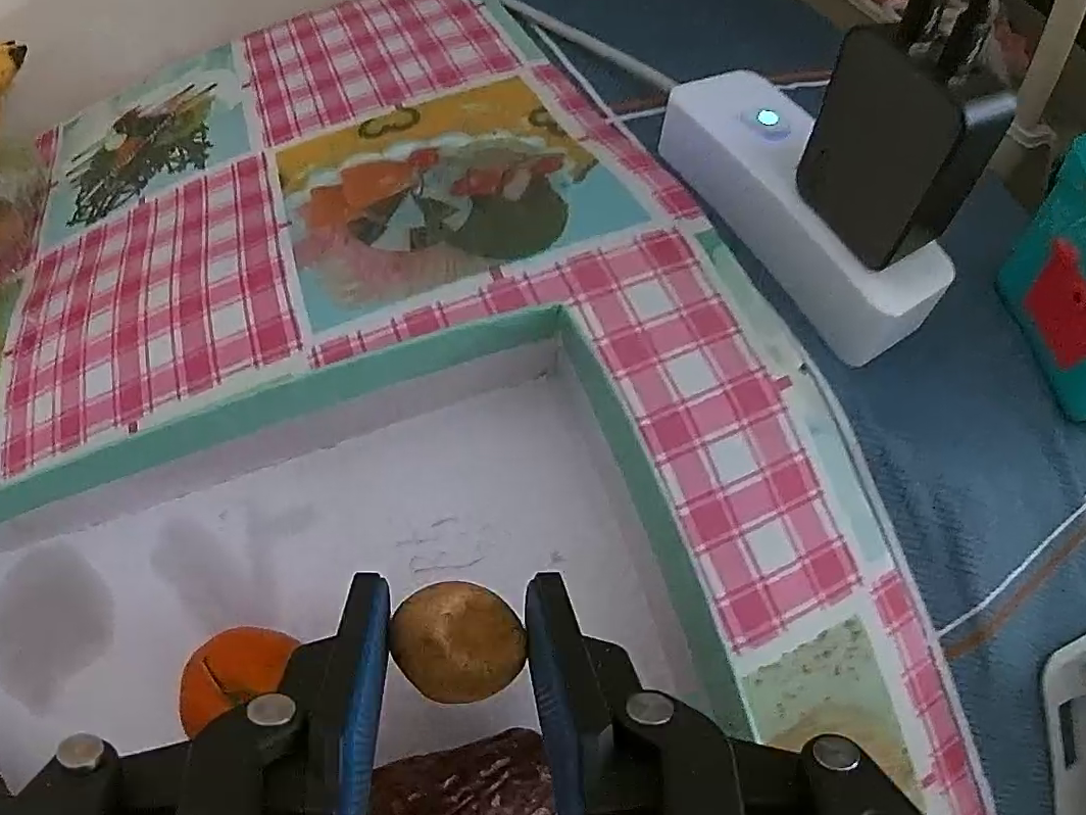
Input: Where along the depth axis is the small brown kiwi @ (455, 634), counting from the camera? Report lengths in m.
Output: Around 0.110 meters.
Input: Could you tell me whether the small brown kiwi @ (455, 634) would fit into a gap 0.04 meters wide? True or false?
Output: True.
